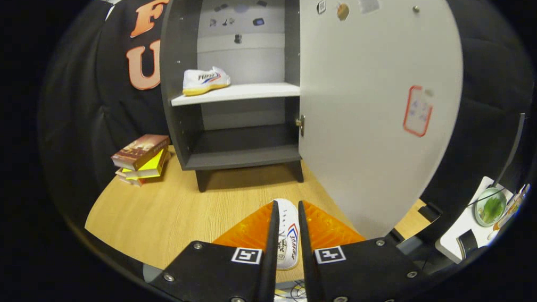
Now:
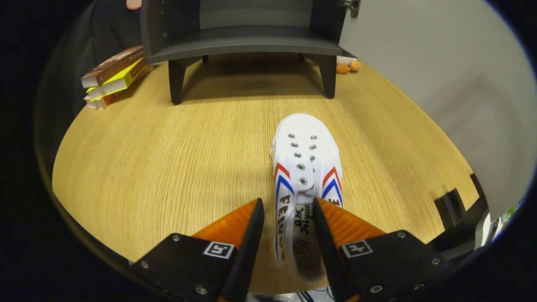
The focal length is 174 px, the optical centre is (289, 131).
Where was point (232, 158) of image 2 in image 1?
hidden
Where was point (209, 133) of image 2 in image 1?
[229, 210]
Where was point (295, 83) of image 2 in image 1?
[277, 173]
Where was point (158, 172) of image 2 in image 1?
[201, 232]
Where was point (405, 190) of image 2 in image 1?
hidden
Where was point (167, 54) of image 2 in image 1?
[195, 166]
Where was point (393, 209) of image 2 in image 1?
hidden
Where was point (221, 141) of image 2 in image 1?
[237, 215]
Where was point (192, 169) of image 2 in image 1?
[223, 230]
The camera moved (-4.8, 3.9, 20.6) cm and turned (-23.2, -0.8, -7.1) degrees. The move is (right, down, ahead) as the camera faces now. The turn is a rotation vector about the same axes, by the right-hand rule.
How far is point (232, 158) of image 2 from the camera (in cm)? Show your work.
Same point in image 1: hidden, so can't triangulate
Depth ≈ 20.9 cm
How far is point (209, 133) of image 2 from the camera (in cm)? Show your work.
Same point in image 1: (229, 210)
Lens distortion: too large to triangulate
Depth ≈ 23.4 cm
